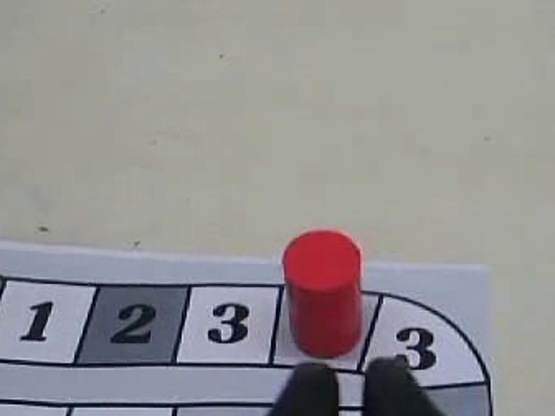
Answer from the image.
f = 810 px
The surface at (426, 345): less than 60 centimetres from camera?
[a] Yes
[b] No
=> [a]
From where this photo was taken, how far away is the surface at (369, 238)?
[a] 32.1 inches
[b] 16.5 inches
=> [b]
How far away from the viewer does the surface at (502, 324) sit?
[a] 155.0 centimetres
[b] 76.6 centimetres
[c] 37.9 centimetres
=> [c]
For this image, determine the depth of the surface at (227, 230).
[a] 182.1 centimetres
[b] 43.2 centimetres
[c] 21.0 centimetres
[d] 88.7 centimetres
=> [b]
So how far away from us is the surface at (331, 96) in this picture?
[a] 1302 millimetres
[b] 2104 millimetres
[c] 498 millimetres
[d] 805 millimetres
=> [c]
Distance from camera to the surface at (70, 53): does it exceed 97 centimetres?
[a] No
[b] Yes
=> [a]
